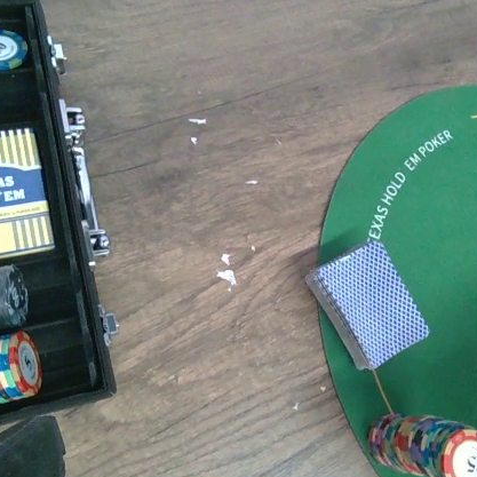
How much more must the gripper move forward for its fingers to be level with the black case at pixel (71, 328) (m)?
0.184

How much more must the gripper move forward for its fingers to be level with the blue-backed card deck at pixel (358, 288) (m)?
0.241

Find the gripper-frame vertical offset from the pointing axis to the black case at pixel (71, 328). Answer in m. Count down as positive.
0.084

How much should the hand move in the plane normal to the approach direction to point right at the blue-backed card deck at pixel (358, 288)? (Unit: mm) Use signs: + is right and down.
(70, 82)

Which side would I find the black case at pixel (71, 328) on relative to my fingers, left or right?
left

